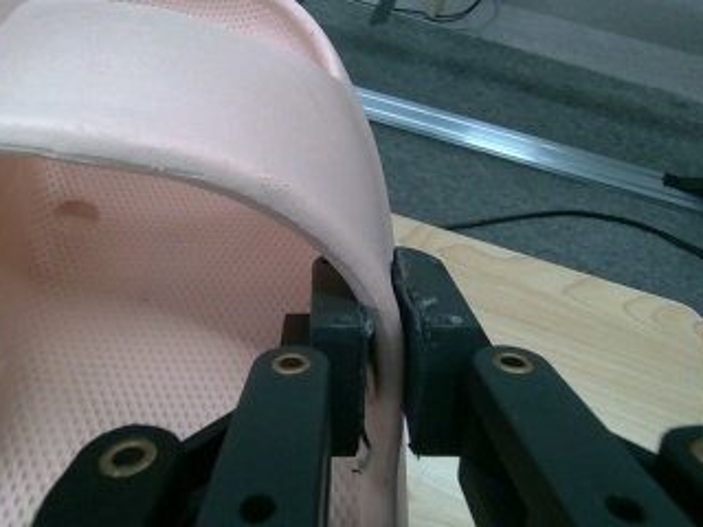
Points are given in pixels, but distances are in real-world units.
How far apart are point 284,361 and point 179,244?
4.16 inches

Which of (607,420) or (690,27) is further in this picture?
(690,27)

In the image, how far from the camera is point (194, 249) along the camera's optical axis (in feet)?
0.54

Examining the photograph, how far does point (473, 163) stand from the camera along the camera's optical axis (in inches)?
48.21

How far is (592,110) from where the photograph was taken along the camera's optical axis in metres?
1.29

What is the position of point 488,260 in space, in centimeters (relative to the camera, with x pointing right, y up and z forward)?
(10.2, 0.3, 36.0)

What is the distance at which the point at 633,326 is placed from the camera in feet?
1.12

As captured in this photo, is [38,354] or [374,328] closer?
[374,328]

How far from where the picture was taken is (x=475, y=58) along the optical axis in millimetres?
1359

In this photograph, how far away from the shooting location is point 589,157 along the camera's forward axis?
1.22 meters

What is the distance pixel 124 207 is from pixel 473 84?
1.31m

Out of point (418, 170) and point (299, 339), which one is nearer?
point (299, 339)

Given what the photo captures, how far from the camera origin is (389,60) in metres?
1.34

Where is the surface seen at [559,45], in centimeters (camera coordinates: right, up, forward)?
(60.0, 63.4, 139.5)

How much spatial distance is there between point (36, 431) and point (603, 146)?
54.42 inches

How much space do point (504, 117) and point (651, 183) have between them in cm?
39.4

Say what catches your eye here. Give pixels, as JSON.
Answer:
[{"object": "band", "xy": [201, 121]}]

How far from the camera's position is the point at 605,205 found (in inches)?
46.56
